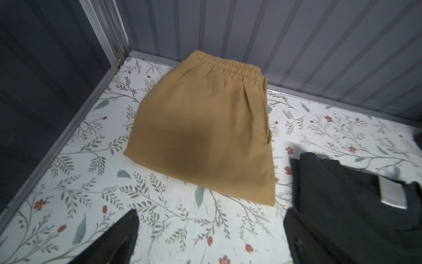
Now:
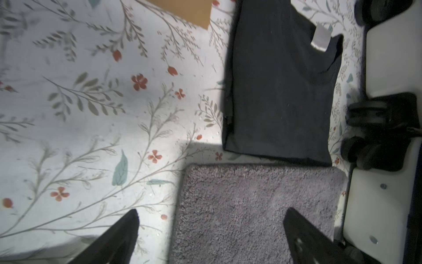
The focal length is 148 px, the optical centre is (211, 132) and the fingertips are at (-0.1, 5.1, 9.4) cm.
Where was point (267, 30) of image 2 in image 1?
[330, 201]
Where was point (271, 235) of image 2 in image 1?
out of view
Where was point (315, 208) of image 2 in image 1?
out of view
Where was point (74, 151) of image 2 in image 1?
out of view
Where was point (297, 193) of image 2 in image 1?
out of view
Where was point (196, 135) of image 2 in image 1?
out of view
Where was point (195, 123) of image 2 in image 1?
out of view
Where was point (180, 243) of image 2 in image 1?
out of view
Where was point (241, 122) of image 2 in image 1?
out of view
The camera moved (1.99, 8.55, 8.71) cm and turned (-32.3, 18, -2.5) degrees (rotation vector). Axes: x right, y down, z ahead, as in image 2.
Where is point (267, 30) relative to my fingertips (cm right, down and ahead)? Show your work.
In image 1: (330, 201)
Lens distortion: small, but non-square pixels can throw off triangulation
Estimated depth ≈ 20.5 cm
Right of the camera ≈ 7.9 cm
Down from the camera ≈ -13.2 cm
From the fingertips = (right, down, depth) - fingertips = (7.9, -13.2, 20.5) - (-0.1, 5.1, 9.4) = (8.0, -18.3, 11.1) cm
If I closed now, would that point be between the fingertips? no
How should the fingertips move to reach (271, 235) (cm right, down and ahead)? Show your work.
In image 1: out of view, so can't triangulate
Estimated depth ≈ 20.8 cm
Right of the camera ≈ 8.5 cm
Down from the camera ≈ 13.6 cm
From the fingertips = (right, down, depth) - fingertips = (8.5, 13.6, 20.8) - (-0.1, 5.1, 9.4) = (8.6, 8.5, 11.4) cm
If I closed now, would that point be between the fingertips? no
